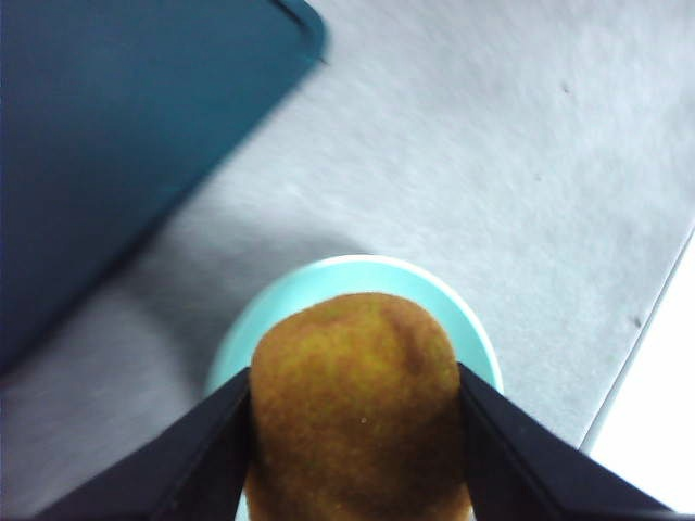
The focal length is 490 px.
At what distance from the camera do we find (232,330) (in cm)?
24.8

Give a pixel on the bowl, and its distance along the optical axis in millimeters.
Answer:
(456, 315), 228 millimeters

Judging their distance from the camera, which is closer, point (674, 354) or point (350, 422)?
point (350, 422)

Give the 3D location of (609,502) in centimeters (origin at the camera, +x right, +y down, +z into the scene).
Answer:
(3.5, 3.3, 6.8)

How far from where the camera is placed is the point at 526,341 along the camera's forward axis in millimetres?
284

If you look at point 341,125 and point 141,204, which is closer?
point 141,204

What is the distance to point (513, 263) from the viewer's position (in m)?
0.295

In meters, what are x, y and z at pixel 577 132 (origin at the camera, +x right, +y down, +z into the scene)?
(0.147, -0.086, 0.330)

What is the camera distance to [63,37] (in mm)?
261

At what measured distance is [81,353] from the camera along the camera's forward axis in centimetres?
22.9

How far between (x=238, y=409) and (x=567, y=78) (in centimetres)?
33.1

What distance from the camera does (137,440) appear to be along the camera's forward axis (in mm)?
225

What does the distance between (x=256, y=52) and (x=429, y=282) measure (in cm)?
17.0

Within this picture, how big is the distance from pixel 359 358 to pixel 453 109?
253mm

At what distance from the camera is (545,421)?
0.274 metres

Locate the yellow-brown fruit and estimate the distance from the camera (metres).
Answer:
(355, 407), 0.090 metres

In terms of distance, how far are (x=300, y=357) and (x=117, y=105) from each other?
0.729 ft

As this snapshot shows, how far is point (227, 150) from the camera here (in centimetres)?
26.6

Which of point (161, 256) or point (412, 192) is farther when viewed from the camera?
point (412, 192)
